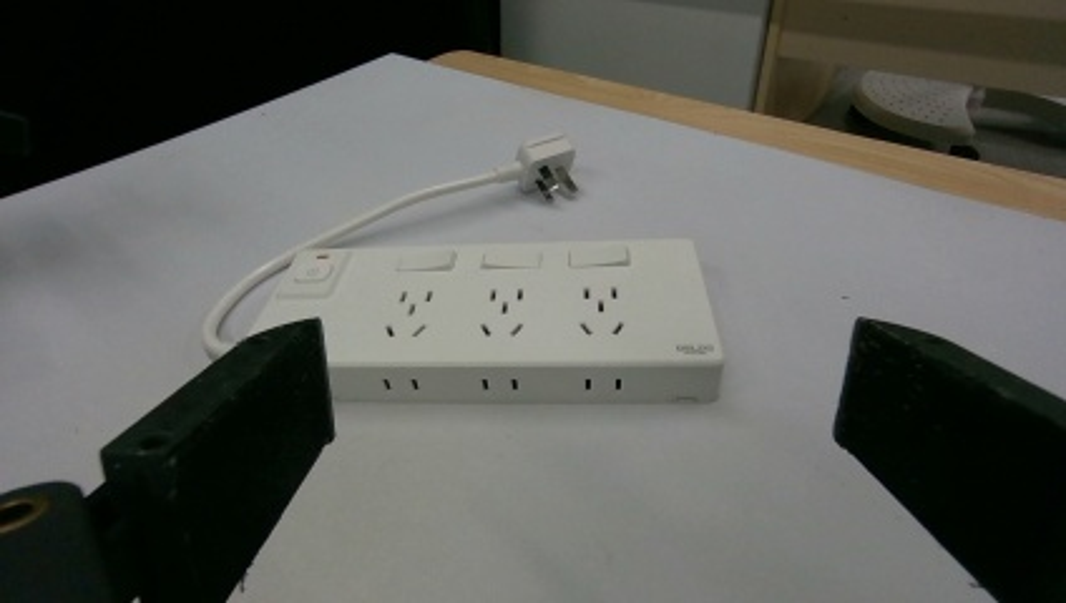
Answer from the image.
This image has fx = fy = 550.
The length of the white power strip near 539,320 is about 0.209 m.
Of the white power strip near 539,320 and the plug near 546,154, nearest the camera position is the white power strip.
